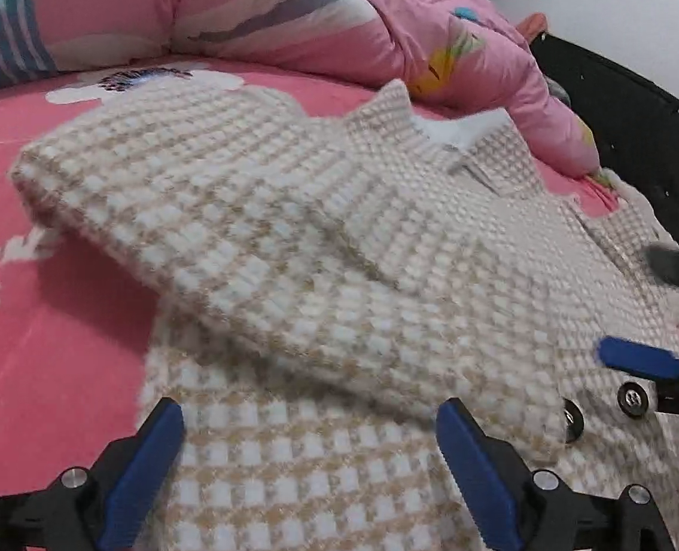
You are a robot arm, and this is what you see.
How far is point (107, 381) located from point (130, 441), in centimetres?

4.1 centimetres

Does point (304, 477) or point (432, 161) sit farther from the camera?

point (432, 161)

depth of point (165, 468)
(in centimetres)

8.4 centimetres

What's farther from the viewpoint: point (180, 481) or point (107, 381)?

point (107, 381)

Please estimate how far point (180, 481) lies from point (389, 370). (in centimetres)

7.9 centimetres

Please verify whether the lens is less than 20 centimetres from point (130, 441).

yes

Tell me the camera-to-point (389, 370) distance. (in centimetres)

12.7 centimetres

